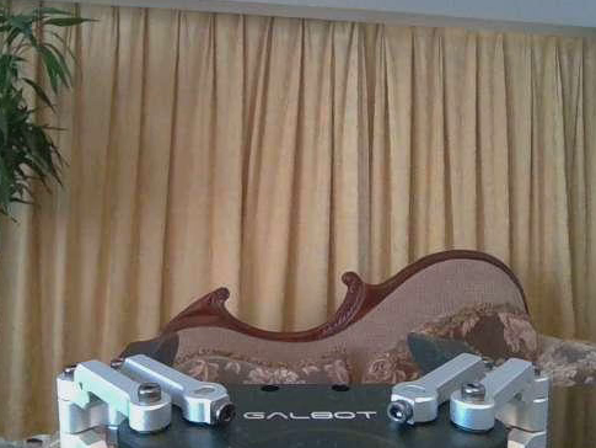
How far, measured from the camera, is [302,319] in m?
2.586

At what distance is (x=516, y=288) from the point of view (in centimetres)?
218.5

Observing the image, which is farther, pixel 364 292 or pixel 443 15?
pixel 443 15

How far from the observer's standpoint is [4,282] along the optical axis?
235.7cm

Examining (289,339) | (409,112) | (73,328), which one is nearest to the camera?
(289,339)

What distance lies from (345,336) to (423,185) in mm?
1116

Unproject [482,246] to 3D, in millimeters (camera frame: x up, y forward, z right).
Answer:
(-128, 2752, 1022)

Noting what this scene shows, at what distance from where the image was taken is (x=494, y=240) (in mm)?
2788

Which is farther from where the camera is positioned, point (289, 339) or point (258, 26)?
point (258, 26)

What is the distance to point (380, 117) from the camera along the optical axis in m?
2.751

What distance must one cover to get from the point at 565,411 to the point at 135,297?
2.126 metres

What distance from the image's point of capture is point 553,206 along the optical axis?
2.856 meters

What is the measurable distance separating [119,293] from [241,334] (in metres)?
0.844

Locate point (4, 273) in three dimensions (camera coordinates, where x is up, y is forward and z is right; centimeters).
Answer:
(-25.3, 236.0, -149.0)

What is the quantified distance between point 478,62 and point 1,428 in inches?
127.75

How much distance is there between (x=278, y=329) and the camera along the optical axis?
2555 millimetres

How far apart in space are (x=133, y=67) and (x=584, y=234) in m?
2.727

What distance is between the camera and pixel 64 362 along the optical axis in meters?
2.160

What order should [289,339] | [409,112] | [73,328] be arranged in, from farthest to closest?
[409,112]
[73,328]
[289,339]

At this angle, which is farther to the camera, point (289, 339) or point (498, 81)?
point (498, 81)

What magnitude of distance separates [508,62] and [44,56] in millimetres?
2480

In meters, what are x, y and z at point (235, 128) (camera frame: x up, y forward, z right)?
(0.509, 2.586, -0.337)

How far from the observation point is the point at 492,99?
284.8 cm
